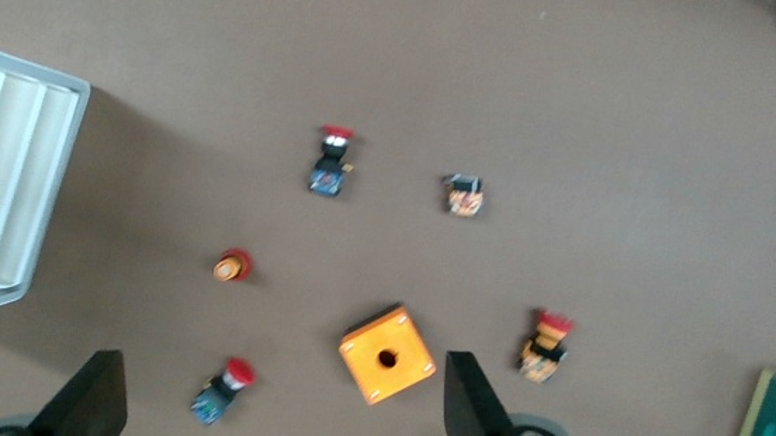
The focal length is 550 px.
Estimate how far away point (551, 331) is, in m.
0.59
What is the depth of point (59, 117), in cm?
63.9
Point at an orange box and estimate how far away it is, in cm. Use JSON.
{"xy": [384, 352], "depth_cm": 58.5}
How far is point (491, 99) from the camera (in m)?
0.63
